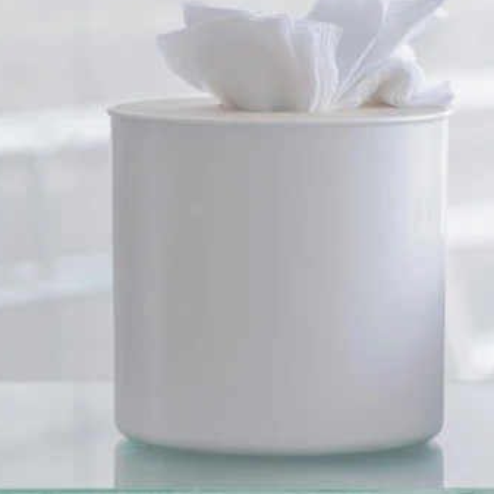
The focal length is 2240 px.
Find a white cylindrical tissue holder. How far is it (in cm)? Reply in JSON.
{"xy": [277, 277], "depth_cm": 88.3}
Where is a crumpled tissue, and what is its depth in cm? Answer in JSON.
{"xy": [310, 52], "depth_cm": 90.3}
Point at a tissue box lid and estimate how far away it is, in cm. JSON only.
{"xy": [266, 118], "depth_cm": 88.7}
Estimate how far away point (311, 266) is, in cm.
88.2
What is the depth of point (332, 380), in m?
0.886
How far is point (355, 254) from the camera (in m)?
0.884
